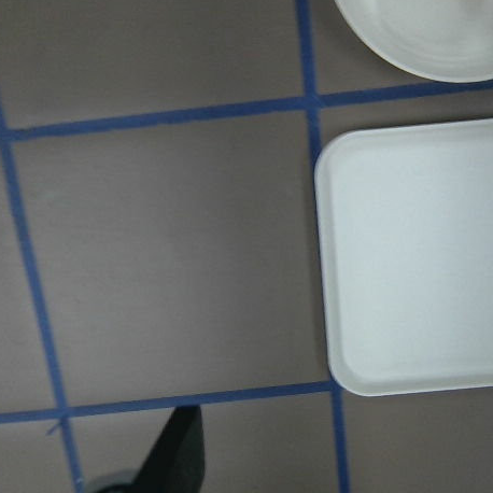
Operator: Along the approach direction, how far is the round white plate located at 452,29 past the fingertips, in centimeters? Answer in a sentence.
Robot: The gripper's remaining advance to be level with the round white plate located at 452,29 is 22.8 cm.
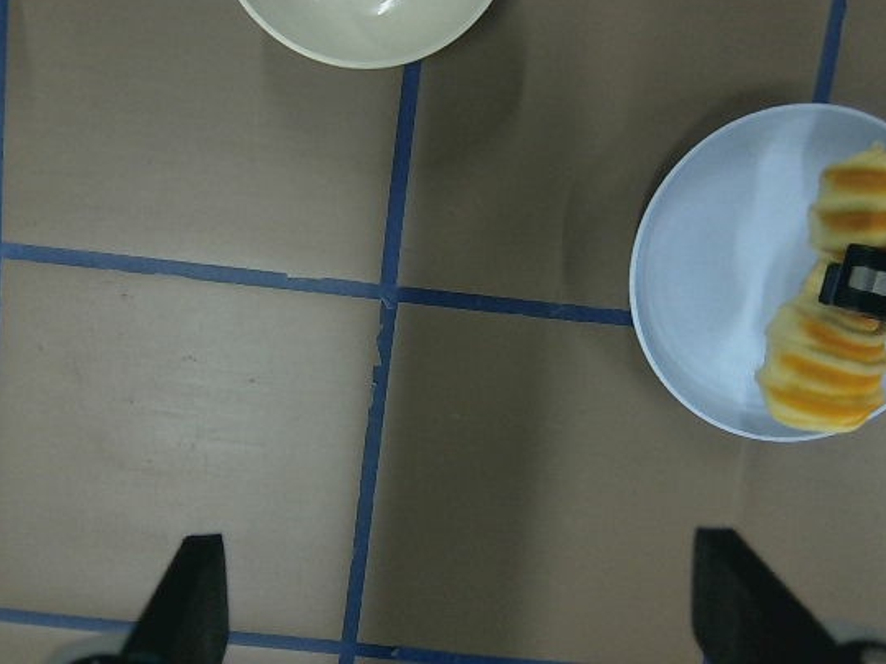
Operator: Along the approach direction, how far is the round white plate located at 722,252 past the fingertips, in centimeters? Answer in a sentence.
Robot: The gripper's remaining advance to be level with the round white plate located at 722,252 is 31.4 cm.
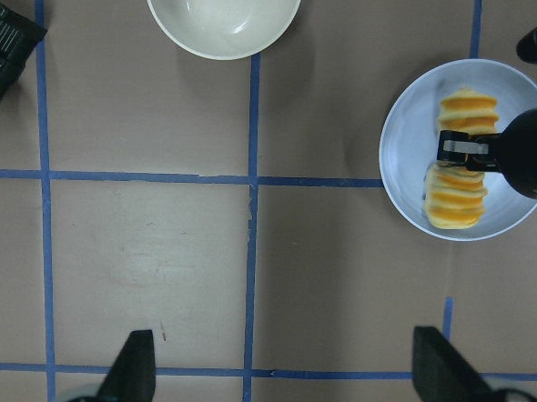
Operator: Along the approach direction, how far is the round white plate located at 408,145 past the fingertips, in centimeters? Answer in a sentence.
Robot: The gripper's remaining advance to be level with the round white plate located at 408,145 is 33.5 cm.
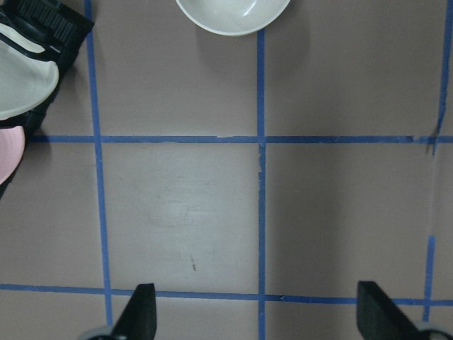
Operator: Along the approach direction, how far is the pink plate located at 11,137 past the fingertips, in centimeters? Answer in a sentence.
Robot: The gripper's remaining advance to be level with the pink plate located at 11,137 is 29.7 cm.
